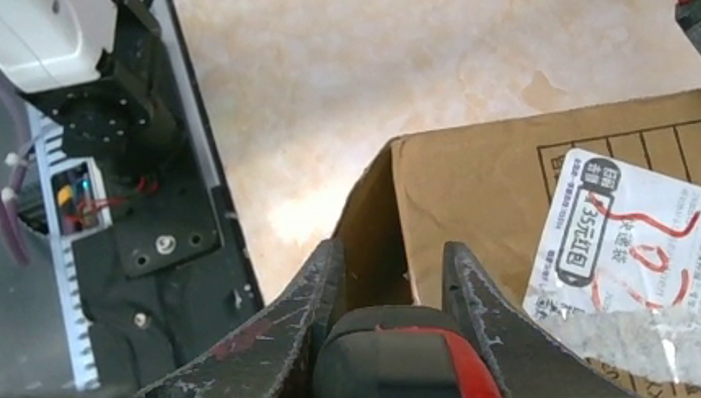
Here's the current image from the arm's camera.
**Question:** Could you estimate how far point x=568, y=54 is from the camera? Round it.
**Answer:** Approximately 53 centimetres

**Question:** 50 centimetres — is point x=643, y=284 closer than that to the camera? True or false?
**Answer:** True

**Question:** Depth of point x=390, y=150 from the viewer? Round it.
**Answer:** Approximately 25 centimetres

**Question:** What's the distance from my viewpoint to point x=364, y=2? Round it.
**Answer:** Approximately 58 centimetres

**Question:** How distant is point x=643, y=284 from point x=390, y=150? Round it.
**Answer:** Approximately 10 centimetres

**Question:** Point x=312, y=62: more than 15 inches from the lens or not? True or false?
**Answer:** True

